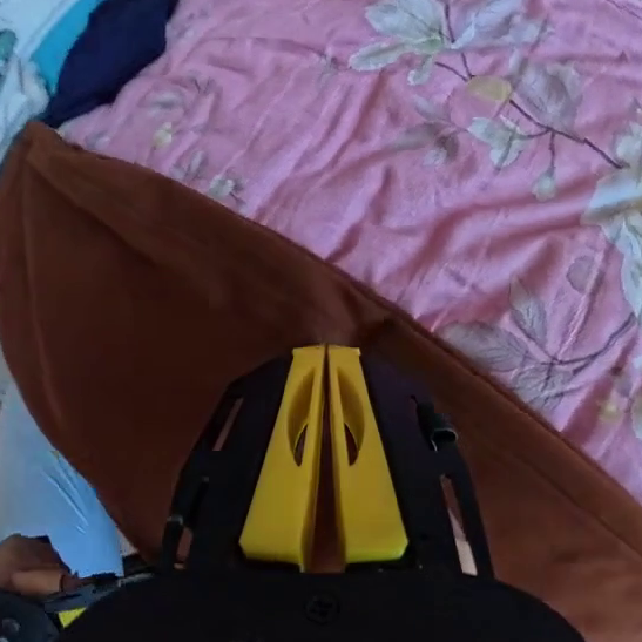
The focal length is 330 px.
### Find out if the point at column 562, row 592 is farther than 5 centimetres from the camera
yes

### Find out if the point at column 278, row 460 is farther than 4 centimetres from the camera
yes

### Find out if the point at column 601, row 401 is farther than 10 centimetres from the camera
yes

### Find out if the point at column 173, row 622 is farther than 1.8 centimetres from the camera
yes

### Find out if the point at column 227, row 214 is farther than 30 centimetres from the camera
no

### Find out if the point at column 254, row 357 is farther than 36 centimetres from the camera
no

